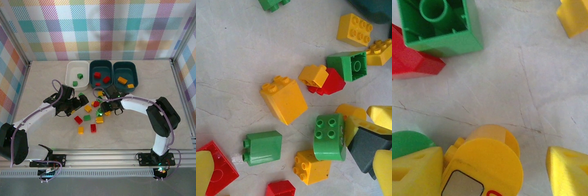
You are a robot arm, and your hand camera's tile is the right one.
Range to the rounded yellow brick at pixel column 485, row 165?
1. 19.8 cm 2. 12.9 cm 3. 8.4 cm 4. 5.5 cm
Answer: 3.
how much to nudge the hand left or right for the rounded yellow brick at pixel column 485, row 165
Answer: left 0.5 cm
